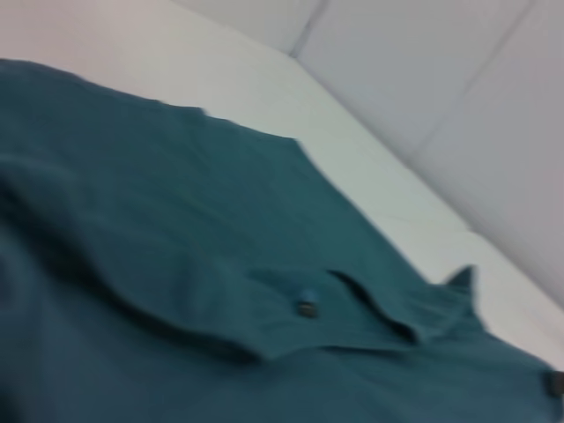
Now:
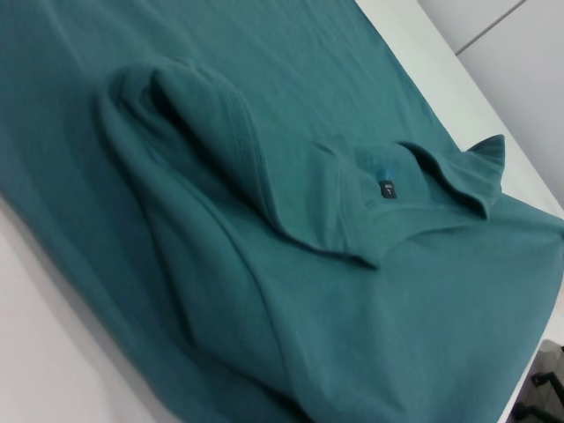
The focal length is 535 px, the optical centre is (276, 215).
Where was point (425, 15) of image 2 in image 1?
[528, 284]
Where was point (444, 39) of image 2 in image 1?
[555, 305]
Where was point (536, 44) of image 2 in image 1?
out of view
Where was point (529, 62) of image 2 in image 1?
out of view
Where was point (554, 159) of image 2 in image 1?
out of view
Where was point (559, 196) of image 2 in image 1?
out of view
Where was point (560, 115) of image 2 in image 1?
out of view
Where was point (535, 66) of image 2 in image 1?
out of view
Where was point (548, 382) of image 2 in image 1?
out of view
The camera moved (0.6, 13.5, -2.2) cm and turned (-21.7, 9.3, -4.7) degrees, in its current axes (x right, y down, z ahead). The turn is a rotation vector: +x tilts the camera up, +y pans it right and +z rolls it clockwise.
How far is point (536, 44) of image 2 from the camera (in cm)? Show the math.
Same point in image 1: out of view, so can't triangulate
Depth: about 84.8 cm
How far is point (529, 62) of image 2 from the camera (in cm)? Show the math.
Same point in image 1: out of view, so can't triangulate
Depth: about 85.7 cm
